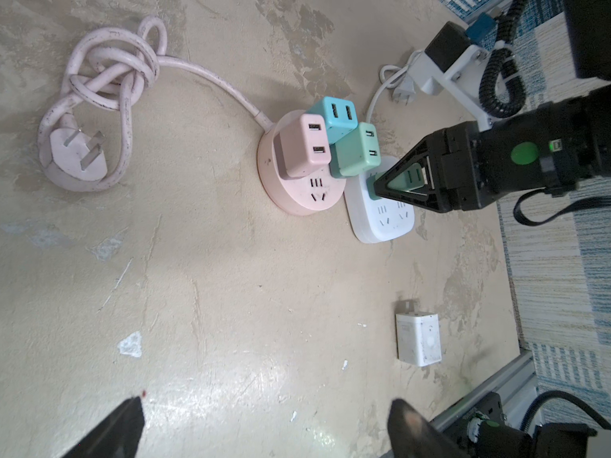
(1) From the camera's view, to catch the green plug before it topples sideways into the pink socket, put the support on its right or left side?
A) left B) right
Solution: A) left
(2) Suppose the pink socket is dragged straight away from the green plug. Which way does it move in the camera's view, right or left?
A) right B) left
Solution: B) left
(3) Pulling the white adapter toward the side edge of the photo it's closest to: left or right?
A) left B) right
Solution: B) right
